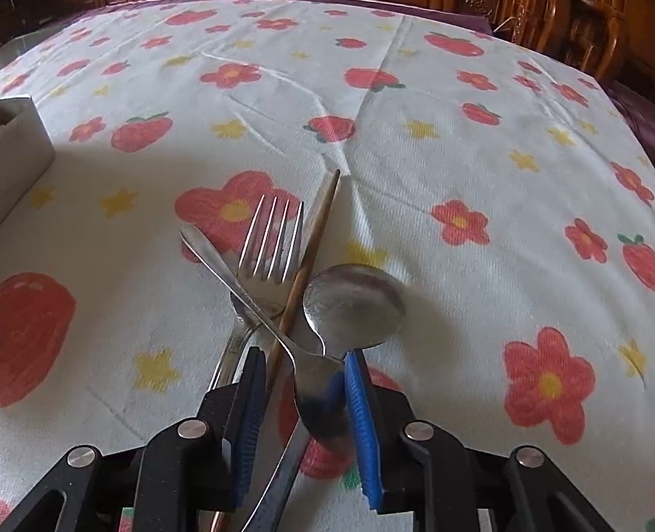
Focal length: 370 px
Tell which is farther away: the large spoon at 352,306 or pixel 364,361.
The large spoon at 352,306

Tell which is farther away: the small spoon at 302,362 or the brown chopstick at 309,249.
The brown chopstick

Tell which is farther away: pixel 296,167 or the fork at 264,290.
Pixel 296,167

